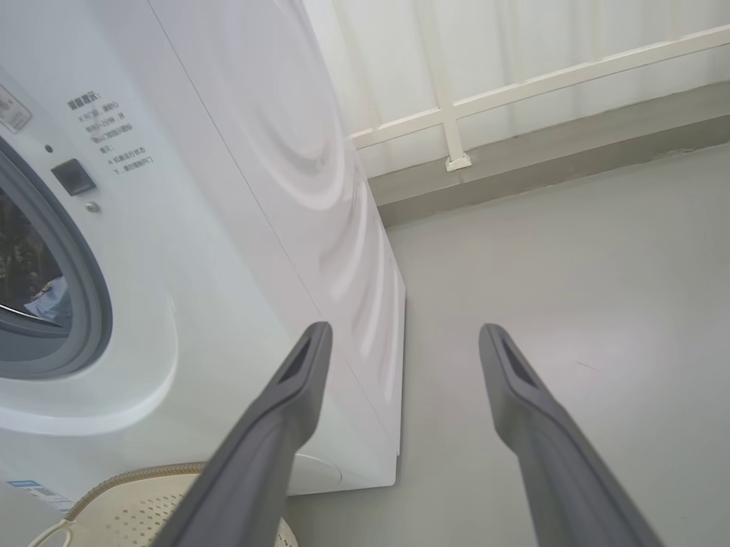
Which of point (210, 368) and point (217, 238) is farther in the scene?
point (210, 368)

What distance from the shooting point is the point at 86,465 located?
504 mm

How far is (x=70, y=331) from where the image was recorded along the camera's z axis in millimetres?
378

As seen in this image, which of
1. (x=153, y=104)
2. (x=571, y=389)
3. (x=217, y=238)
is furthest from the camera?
(x=571, y=389)

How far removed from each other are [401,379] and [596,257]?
0.45 m

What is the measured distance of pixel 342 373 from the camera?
1.268 ft

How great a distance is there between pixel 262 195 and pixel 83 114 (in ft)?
0.39

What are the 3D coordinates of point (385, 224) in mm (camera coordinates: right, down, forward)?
(60, -141, 1116)

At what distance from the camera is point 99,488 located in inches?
19.08

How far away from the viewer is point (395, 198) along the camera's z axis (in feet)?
3.60

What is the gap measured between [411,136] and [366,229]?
0.67 meters

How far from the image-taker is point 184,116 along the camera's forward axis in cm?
25.0

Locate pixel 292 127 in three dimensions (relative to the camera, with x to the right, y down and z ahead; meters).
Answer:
(-0.073, -0.148, 0.404)

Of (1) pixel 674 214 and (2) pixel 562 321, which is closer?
(2) pixel 562 321

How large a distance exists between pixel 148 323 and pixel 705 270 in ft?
2.58

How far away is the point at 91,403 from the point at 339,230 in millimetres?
354

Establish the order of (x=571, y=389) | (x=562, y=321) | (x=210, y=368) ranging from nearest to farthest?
(x=210, y=368)
(x=571, y=389)
(x=562, y=321)

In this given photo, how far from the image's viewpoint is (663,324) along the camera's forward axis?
0.52 metres

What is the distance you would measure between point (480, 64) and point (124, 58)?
1014 mm

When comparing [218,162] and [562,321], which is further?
[562,321]

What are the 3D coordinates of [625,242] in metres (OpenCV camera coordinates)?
(0.509, -0.061, 0.700)

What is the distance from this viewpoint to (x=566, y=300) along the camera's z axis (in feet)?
2.07

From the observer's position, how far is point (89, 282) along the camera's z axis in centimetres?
32.8
